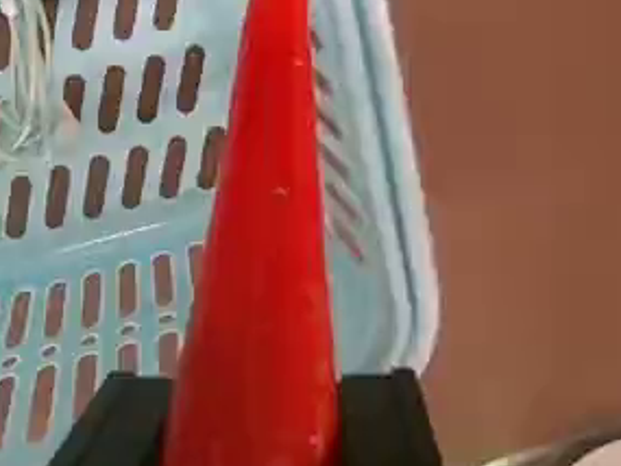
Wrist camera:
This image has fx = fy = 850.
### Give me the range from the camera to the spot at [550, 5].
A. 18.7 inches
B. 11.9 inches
A

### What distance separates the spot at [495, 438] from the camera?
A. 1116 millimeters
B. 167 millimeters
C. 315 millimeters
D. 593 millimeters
D

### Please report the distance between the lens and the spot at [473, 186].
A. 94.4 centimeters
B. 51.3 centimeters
B

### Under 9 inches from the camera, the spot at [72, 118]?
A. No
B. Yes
A

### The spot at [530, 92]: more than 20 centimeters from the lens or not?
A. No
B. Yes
B

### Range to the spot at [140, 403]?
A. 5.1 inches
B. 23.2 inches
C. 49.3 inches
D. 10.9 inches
A

